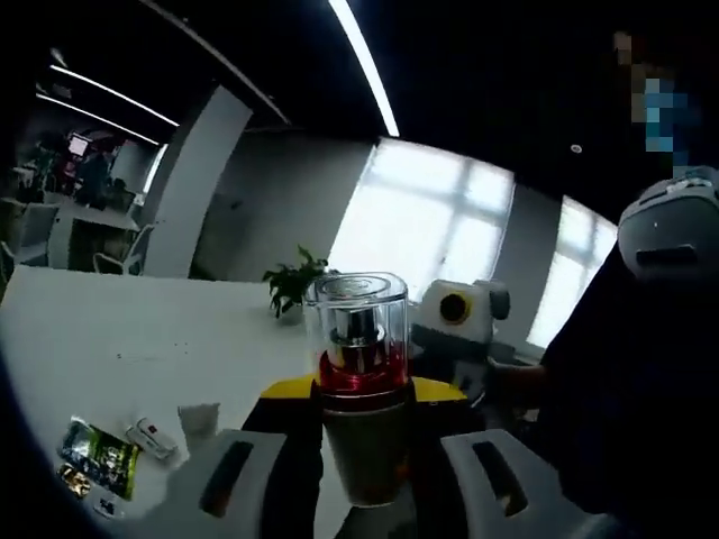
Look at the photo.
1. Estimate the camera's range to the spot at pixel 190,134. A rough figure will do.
1.9 meters
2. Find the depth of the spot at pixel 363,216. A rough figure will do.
2.7 meters
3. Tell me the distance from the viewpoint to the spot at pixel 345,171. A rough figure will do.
2.8 meters
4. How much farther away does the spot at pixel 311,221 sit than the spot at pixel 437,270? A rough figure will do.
0.4 meters
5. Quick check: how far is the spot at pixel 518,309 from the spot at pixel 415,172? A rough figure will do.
1.9 meters
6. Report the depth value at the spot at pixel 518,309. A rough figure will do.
2.1 meters
